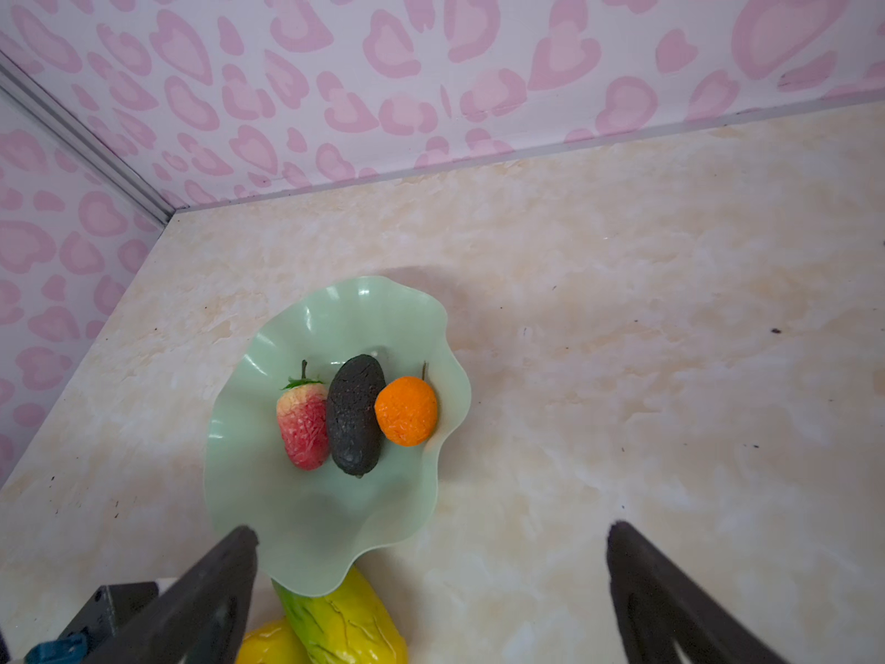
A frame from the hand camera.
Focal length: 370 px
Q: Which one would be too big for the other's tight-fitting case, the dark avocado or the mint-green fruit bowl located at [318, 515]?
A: The mint-green fruit bowl.
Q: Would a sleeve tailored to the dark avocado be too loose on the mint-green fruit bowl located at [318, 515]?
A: No.
